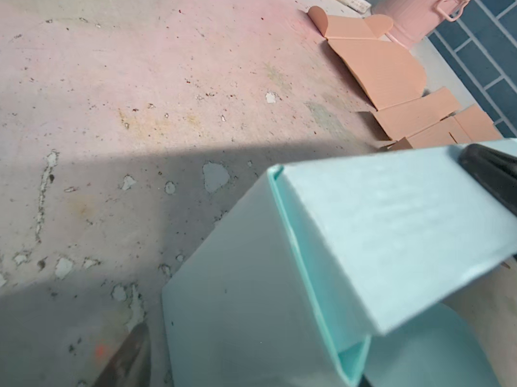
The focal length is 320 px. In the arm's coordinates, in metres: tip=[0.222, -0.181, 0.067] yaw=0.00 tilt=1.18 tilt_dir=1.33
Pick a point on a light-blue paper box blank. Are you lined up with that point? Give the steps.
Light-blue paper box blank: at (346, 241)
Spot straight below the gripper: (223, 336)
Offset right in the image ≈ 0.004 m
Offset up in the image ≈ 0.011 m
Image right, in the arm's axes = (cos(yaw), sin(yaw)) = (cos(0.00), sin(0.00)) = (1.000, 0.000)
Image up, in the arm's axes = (-sin(yaw), cos(yaw)) = (0.000, 1.000)
Move = offset right · image right + offset up · image up = 0.004 · (1.000, 0.000) + 0.011 · (0.000, 1.000) = (0.004, 0.011) m
Target = tip + move = (0.222, -0.181) + (0.004, 0.011) = (0.226, -0.170) m
Length of the move = √(0.004² + 0.011²) = 0.012 m
Lined up (within 0.02 m)? 0.012 < 0.02, so yes
